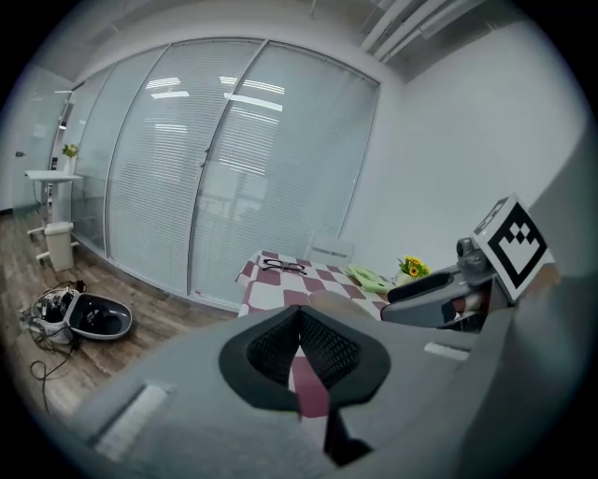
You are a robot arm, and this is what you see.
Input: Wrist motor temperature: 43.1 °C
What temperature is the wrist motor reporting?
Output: The wrist motor is reporting 43.1 °C.
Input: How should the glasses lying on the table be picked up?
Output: Grip them gently by the frame and avoid pressing on the lenses.
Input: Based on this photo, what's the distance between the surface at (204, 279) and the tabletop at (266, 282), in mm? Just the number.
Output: 937
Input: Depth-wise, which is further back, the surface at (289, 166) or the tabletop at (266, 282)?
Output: surface at (289, 166)
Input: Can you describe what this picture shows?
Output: A wide-angle view of an office-like room with glass partitions and blinds, a checkered table holding glasses and yellow flowers, and a gripper in the foreground.
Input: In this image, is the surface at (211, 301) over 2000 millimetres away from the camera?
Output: nope
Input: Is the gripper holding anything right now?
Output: No, there is no object visible between the gripper's fingers.
